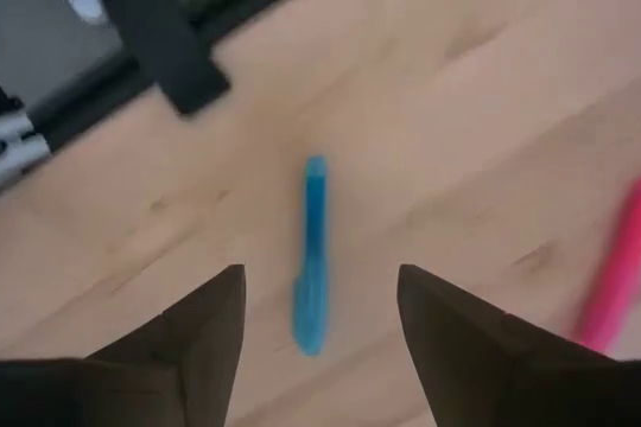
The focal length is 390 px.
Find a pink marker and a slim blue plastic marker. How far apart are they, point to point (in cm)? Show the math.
Pink marker: at (617, 284), depth ≈ 17.4 cm
Slim blue plastic marker: at (311, 286), depth ≈ 18.2 cm
Difference in the image plane ≈ 14.0 cm
Depth difference = 18.2 − 17.4 = 0.8 cm
Total distance = √(difference in the image plane² + depth difference²) = √(14.0² + 0.8²) = 14.0 cm
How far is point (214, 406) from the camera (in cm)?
7.4
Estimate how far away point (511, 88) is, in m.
0.166
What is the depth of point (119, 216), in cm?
19.5
